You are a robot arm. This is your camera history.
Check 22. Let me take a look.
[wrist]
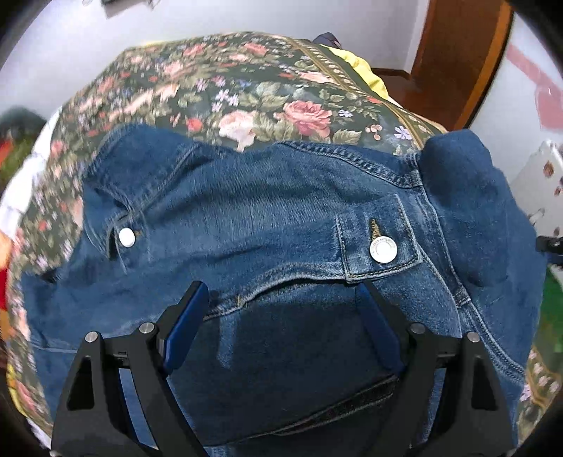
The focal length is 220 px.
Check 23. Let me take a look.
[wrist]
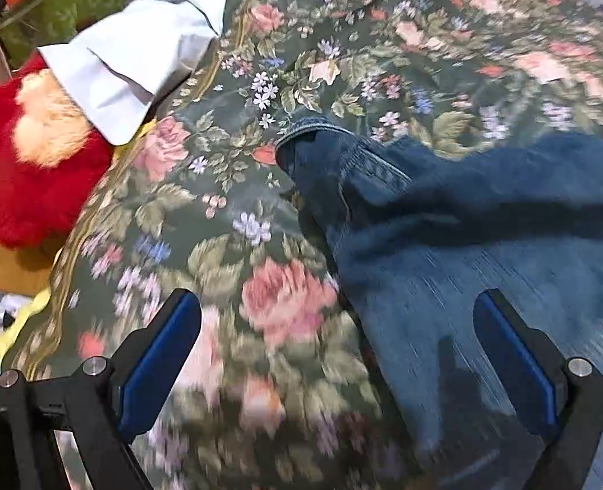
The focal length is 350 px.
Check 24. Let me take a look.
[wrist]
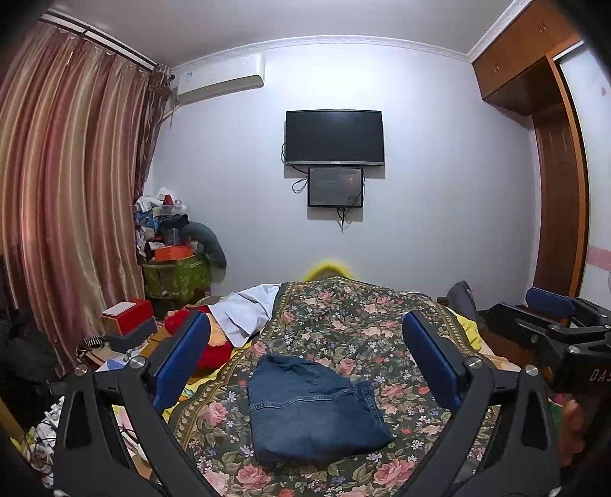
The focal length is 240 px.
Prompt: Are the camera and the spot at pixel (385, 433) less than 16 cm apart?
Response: No

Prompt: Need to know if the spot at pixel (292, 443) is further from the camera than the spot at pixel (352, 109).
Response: No

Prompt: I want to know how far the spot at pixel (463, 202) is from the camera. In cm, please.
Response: 162.5

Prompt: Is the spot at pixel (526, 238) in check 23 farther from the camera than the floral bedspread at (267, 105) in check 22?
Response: No

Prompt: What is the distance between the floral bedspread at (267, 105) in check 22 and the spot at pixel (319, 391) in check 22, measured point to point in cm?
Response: 24.7

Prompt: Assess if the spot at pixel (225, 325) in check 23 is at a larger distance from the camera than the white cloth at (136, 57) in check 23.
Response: No

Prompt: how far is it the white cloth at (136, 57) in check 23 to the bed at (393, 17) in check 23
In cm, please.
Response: 34.1

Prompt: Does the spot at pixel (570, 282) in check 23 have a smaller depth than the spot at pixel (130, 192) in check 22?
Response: Yes

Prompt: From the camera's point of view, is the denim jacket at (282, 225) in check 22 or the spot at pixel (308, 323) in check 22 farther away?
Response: denim jacket at (282, 225) in check 22

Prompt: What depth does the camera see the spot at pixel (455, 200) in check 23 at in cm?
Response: 16.1

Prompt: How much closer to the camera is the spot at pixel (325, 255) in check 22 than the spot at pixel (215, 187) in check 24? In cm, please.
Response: 172.6

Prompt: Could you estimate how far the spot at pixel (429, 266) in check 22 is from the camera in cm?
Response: 10.8

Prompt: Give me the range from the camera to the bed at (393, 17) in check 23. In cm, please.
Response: 37.7

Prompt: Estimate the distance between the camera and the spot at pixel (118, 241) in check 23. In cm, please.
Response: 22.4

